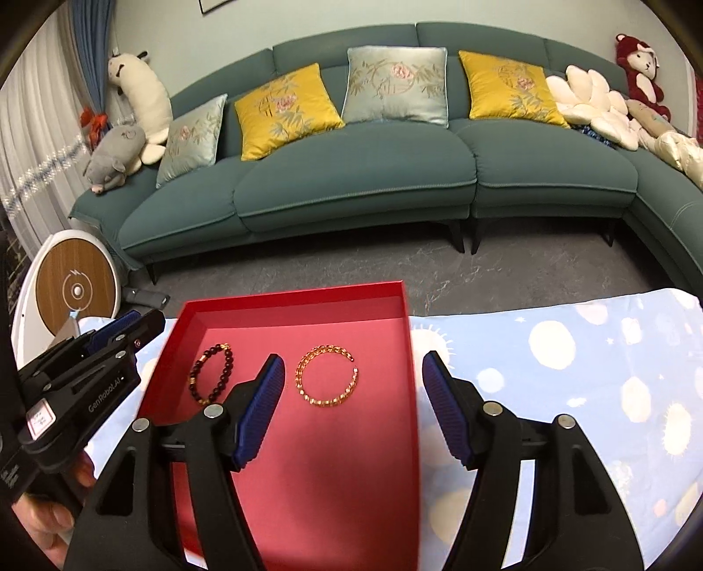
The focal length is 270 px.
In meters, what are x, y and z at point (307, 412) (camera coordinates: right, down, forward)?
(-0.037, 0.107, 0.208)

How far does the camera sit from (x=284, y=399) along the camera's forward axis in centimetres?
21.9

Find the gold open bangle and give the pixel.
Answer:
(326, 377)

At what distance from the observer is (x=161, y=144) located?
107.0 cm

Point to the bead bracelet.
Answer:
(212, 372)

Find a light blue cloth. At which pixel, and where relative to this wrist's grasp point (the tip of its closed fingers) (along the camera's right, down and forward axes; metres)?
(549, 365), offset (0.175, 0.035, 0.056)

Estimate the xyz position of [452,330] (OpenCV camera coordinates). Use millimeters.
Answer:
(94, 43, 237)

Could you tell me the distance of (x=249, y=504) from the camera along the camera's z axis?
150 millimetres

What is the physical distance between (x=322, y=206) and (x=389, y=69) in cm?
65.2

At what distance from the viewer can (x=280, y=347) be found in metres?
0.26

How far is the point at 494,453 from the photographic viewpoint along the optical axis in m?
0.06

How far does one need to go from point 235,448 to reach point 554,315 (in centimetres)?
28.7

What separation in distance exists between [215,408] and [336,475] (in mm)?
141

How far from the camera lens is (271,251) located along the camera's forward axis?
1112 millimetres

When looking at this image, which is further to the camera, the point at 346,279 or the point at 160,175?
the point at 160,175

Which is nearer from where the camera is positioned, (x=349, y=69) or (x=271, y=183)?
(x=271, y=183)

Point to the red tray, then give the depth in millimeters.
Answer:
(381, 351), 238 millimeters

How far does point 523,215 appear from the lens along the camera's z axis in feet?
2.24

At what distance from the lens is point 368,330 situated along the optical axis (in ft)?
0.84

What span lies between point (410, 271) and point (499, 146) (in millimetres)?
490

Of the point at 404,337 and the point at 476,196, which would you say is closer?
the point at 404,337
